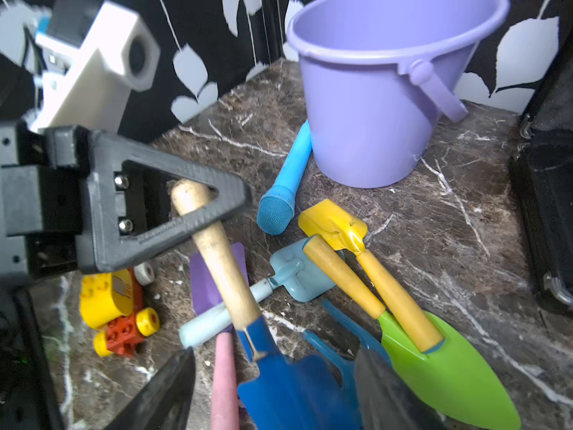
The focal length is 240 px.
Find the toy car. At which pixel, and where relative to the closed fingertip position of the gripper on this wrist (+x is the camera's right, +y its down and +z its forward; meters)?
(114,309), offset (-0.171, 0.037, 0.140)

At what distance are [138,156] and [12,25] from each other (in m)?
0.464

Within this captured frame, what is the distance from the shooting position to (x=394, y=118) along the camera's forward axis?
0.865 ft

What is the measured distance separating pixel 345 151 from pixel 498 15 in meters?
0.164

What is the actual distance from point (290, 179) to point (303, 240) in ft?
0.278

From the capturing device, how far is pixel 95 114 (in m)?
0.139

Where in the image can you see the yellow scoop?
[333, 223]

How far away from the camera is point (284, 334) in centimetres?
25.7

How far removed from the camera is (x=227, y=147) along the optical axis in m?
0.465

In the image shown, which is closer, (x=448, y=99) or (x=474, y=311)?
(x=448, y=99)

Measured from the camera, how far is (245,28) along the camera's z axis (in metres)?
0.621

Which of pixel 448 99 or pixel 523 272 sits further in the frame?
pixel 523 272

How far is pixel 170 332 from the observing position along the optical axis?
0.269 meters

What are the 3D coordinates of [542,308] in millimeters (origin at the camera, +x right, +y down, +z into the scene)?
(244, 84, 243)

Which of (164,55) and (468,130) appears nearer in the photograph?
(468,130)

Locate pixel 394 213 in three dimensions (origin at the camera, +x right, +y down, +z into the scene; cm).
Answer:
(14.3, -0.2, 33.3)

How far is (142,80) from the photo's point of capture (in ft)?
0.505

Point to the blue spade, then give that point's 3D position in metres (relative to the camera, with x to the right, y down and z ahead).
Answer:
(289, 386), at (0.001, 0.088, 0.130)

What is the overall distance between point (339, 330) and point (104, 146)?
24.8 cm

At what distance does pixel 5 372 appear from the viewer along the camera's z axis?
0.240m
